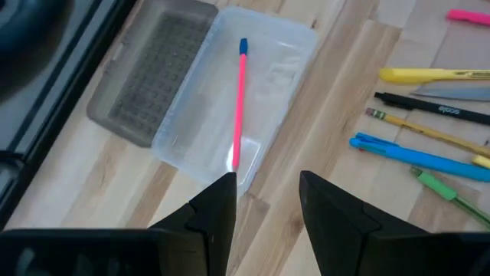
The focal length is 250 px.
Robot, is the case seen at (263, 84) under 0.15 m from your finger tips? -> No
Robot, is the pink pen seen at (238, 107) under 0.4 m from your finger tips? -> Yes
